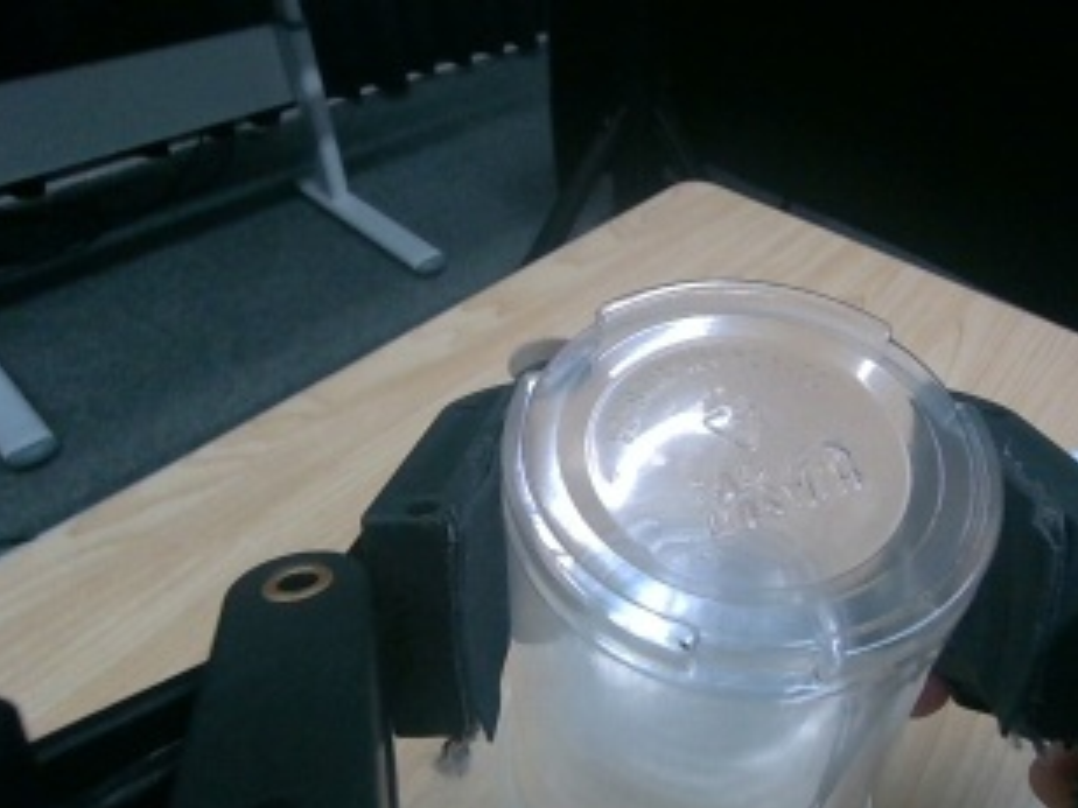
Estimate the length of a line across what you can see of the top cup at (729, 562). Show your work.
Actual size ≈ 4.8 cm
Edge pixels: (508, 555), (980, 572)
Size in the image = √((980 - 508)² + (572 - 555)²) = 472 px
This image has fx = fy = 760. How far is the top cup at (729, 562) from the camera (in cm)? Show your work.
Distance = focal length × actual size / size in the image = 760 × 4.8 / 472 = 7.7 cm
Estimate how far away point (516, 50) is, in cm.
250.0
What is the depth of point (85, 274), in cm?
149.9
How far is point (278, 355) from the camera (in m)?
1.342
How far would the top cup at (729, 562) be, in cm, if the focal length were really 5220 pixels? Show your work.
Distance = focal length × actual size / size in the image = 5220 × 4.8 / 472 = 53.1 cm
